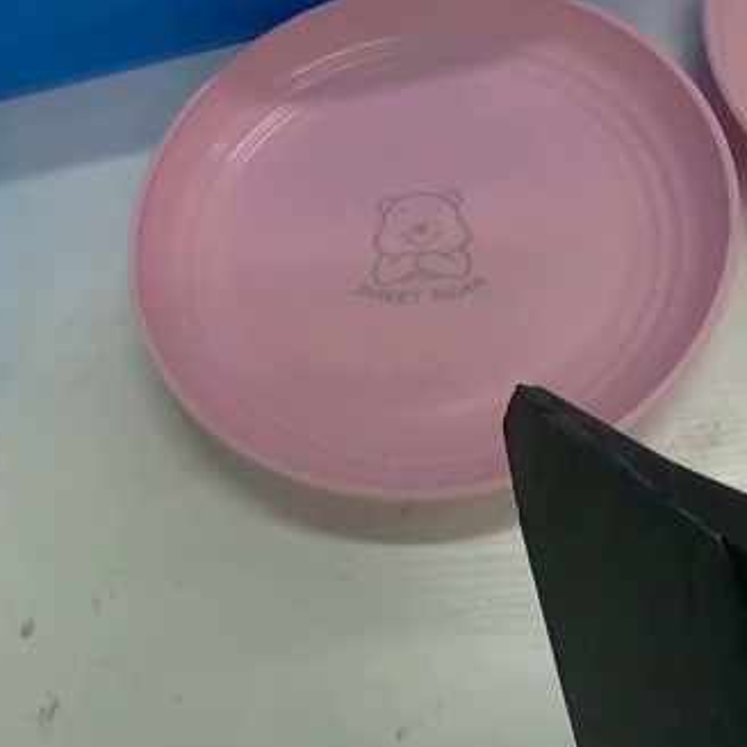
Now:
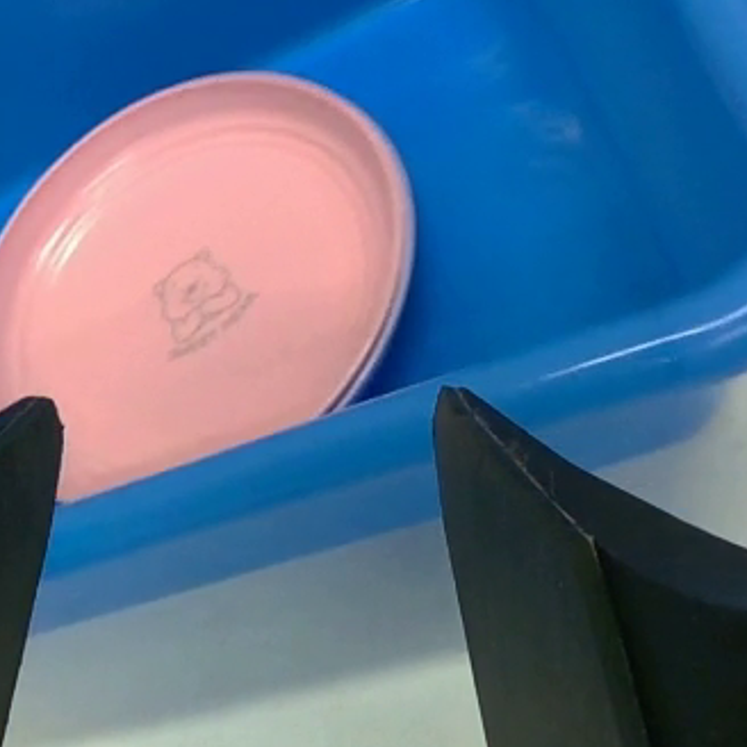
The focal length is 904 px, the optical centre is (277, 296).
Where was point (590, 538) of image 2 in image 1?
on the gripper
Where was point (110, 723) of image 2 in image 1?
[90, 151]
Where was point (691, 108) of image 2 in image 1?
out of view
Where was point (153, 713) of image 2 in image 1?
[132, 143]
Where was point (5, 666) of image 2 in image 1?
on the gripper
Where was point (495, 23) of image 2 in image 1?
out of view
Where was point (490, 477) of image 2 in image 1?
on the gripper
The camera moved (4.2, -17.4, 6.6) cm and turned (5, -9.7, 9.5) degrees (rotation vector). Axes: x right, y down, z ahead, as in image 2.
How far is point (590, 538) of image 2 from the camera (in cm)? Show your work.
Same point in image 1: it moves with the camera, so can't triangulate
Estimated depth: about 8.4 cm
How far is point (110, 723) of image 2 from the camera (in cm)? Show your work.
Same point in image 1: (90, 151)
Lens distortion: small
Without the rotation = (90, 151) rotated by (-5, 9.7, -9.5) degrees = (232, 252)
Shift in y = 252 - 723 = -471 px
Pixels from centre = 252 - 296 = -44 px
Depth = (focal length * move down - pixels from centre * move ahead) / shift = (904 * (-17.4) - (-44) * 6.6) / (-471) = (-15729.6 - (-290.4)) / (-471) = -15439.2 / (-471) = 32.8 cm
